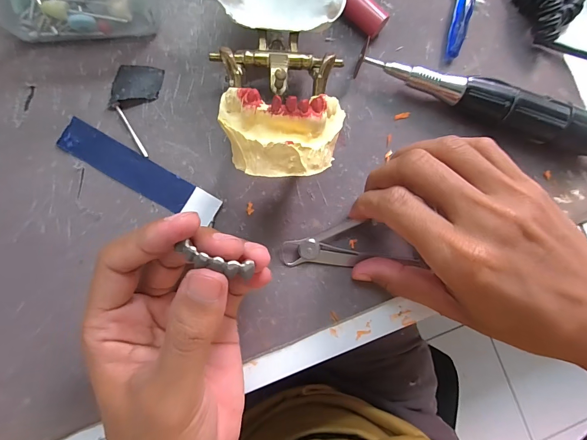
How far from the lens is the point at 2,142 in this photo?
7.99 inches

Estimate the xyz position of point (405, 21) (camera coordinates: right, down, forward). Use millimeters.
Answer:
(79, -140, 237)

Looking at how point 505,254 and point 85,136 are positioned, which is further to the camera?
point 85,136

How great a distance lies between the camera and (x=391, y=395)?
1.376 ft

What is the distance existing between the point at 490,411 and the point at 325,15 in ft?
4.02

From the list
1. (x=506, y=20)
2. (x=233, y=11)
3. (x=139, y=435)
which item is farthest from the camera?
(x=506, y=20)

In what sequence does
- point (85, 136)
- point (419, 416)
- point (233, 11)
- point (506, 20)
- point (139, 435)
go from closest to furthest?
point (139, 435)
point (233, 11)
point (85, 136)
point (506, 20)
point (419, 416)

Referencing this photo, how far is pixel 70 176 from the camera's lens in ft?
0.67

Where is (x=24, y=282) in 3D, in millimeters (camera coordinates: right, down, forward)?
(-154, 36, 195)

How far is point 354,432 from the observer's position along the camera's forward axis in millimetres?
378

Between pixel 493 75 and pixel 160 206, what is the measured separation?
0.25 m

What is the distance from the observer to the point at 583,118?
0.699 ft

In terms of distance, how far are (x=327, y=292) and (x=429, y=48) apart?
185 mm

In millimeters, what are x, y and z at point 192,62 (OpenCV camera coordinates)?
(-65, -102, 220)

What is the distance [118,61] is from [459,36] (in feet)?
0.74

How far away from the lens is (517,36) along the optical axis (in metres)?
0.25

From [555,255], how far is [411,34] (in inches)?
6.83

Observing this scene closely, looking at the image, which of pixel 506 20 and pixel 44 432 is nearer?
pixel 44 432

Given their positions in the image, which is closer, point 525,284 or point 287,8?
point 525,284

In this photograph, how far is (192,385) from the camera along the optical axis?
136 millimetres

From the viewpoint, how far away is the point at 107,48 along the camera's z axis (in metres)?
0.22

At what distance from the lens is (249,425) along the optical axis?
0.39 m

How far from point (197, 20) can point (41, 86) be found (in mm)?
105
